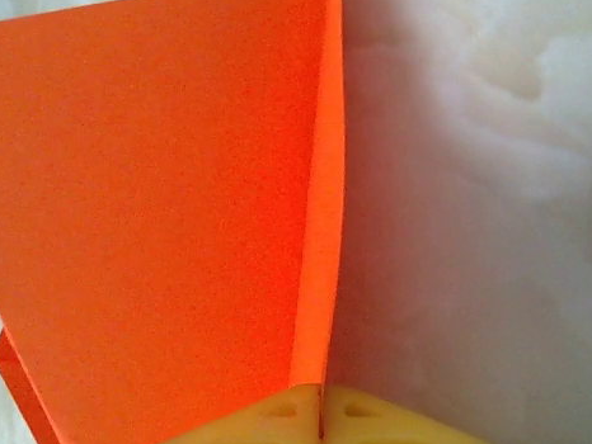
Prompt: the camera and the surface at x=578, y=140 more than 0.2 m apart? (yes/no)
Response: No.

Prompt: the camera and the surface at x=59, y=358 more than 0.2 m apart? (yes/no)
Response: No.

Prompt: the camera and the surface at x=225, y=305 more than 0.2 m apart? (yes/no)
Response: No.

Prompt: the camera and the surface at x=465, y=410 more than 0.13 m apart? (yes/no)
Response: No.

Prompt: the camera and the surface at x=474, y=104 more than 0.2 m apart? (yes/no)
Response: No.

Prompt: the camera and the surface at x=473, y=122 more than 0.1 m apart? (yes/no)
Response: No.

